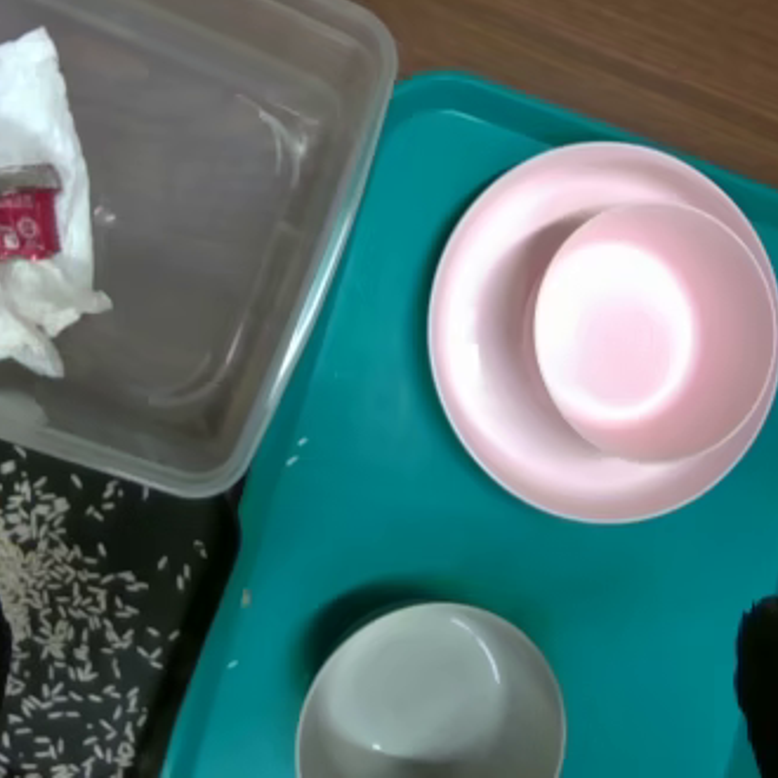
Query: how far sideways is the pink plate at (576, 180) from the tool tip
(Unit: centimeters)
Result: Right 9.8 cm
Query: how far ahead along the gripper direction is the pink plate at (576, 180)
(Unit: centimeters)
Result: 30.8 cm
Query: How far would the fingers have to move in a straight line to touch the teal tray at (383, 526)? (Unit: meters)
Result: 0.286 m
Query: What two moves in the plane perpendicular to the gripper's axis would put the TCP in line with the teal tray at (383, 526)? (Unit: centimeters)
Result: Right 0.3 cm / down 16.9 cm
